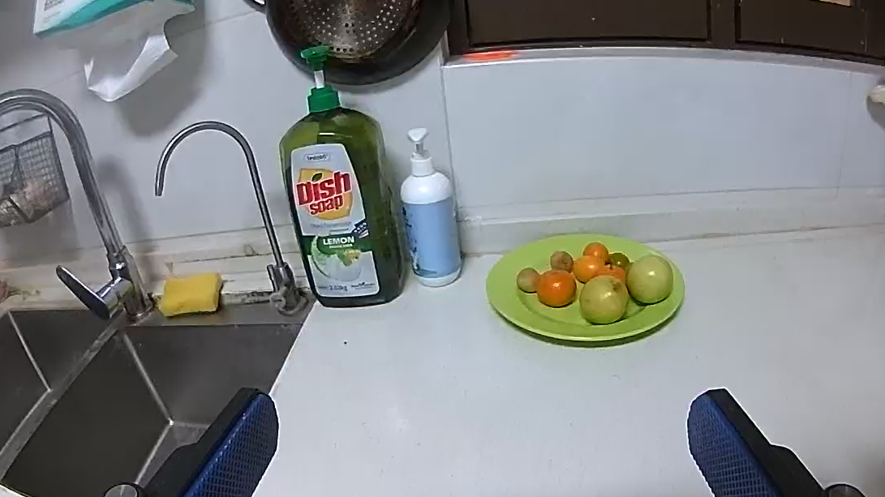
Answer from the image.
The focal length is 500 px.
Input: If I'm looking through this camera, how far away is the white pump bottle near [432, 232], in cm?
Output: 56.6 cm.
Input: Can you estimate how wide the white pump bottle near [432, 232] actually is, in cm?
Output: 6.1 cm.
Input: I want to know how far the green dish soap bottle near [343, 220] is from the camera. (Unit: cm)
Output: 52.0 cm.
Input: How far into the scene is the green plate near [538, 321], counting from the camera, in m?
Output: 0.498 m.
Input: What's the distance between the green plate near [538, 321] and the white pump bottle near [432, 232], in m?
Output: 0.161 m.
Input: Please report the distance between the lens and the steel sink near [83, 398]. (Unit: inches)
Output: 19.7 in.
